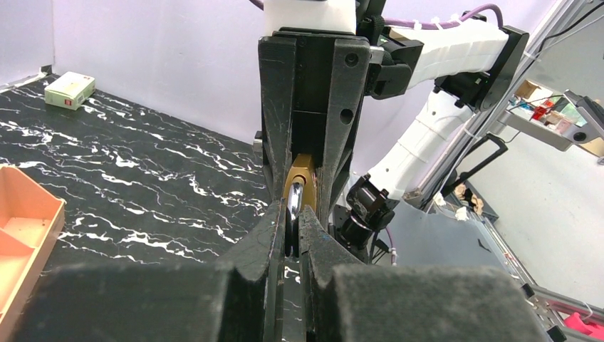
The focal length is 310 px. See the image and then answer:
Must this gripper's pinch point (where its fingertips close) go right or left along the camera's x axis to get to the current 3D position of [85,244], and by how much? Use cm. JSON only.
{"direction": "left", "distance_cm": 29.1}

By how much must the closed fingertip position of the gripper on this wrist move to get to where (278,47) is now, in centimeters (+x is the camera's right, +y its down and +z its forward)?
(-0.8, -9.1, 2.9)

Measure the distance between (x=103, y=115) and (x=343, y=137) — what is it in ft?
2.217

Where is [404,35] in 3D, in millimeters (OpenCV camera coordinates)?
(117, -149, 328)

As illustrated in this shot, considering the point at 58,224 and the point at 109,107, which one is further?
the point at 109,107

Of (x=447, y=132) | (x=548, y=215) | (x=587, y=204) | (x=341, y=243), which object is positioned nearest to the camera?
(x=447, y=132)

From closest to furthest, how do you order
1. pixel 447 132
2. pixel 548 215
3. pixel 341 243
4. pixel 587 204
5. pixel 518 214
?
pixel 447 132, pixel 341 243, pixel 587 204, pixel 548 215, pixel 518 214

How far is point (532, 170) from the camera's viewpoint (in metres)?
2.585

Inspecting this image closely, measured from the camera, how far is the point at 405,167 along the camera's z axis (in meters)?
0.524

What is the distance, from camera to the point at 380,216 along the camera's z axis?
556 millimetres

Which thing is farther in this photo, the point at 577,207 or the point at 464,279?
the point at 577,207

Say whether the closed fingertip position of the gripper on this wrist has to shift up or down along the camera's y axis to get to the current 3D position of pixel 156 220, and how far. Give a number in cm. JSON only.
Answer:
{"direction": "down", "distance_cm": 5.8}

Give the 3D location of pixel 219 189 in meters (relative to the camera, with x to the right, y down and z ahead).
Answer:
(-0.155, 0.031, 0.625)

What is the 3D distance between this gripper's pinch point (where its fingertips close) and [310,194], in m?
0.025

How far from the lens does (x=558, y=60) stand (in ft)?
9.669

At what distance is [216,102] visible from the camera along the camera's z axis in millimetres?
789

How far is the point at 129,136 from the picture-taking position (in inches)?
25.58

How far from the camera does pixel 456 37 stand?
36.4 centimetres

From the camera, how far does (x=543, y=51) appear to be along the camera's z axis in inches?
26.01

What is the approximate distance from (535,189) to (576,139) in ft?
7.187

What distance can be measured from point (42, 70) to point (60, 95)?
200 mm

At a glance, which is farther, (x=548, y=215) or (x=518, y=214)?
(x=518, y=214)

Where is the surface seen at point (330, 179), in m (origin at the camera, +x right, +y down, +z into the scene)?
(0.020, 0.003, 0.183)

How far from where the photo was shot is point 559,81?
289.6 cm

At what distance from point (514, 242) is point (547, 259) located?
29.1 centimetres

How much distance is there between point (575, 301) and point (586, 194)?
1.956 meters

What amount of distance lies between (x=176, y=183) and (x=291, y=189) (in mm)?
483
